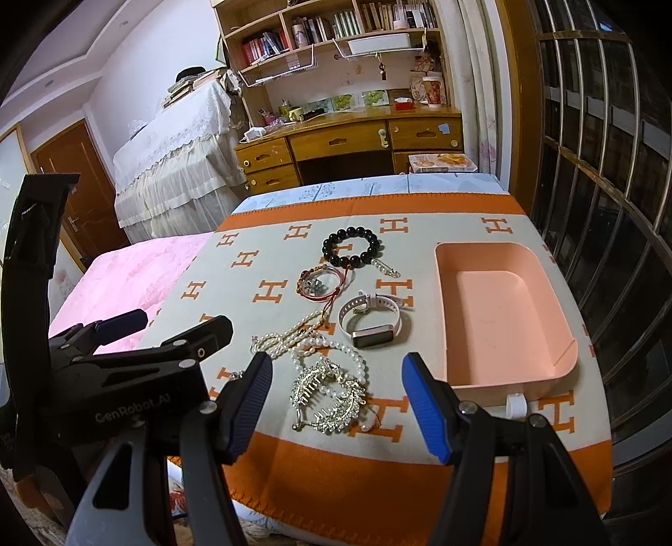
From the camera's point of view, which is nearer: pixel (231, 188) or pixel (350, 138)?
Pixel (350, 138) is nearer the lens.
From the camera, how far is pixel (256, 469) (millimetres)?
I'd estimate 189 mm.
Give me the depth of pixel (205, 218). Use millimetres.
About 1467 mm from the camera.
